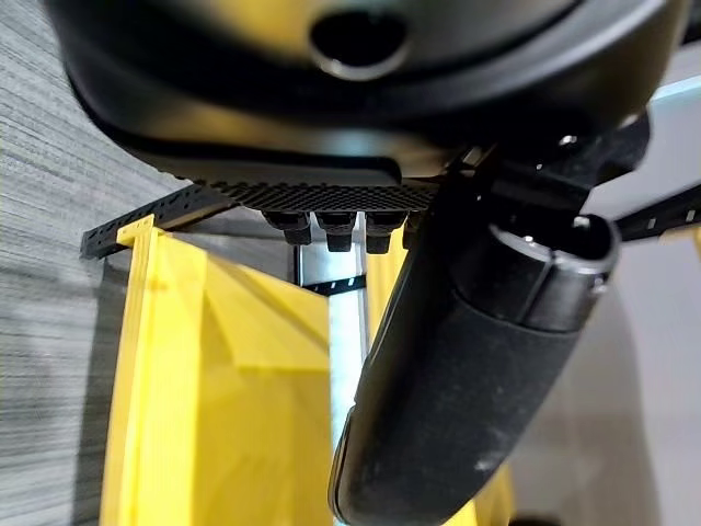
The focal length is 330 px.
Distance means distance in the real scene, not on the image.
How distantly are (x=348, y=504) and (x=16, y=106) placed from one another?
30.33 inches

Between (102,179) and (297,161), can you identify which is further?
(102,179)

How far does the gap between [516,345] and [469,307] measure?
13mm

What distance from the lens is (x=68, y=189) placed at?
57.2 centimetres

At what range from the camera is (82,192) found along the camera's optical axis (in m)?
0.591

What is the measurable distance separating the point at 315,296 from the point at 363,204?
76.7 centimetres

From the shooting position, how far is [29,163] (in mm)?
526

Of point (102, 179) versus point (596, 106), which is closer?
point (596, 106)

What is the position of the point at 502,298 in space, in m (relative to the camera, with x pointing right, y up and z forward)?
(0.027, -0.005, 0.067)

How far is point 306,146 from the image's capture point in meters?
0.056

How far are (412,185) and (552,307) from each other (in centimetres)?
3.8

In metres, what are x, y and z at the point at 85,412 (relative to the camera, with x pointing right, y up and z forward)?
(-0.464, -0.227, 0.550)

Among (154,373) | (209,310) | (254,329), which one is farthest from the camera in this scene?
(254,329)

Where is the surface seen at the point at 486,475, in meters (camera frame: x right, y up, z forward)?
(0.033, -0.054, 0.090)

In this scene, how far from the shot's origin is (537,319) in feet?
0.220

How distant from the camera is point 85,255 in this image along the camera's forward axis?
583 mm

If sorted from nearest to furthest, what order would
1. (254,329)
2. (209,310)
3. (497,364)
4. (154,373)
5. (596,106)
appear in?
(596,106)
(497,364)
(154,373)
(209,310)
(254,329)

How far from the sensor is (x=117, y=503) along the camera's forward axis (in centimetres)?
41.0

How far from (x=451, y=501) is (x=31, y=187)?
733mm

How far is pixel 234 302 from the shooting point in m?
0.604

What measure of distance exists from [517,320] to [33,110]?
0.798 metres

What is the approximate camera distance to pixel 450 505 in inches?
3.83

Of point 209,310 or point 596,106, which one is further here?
point 209,310
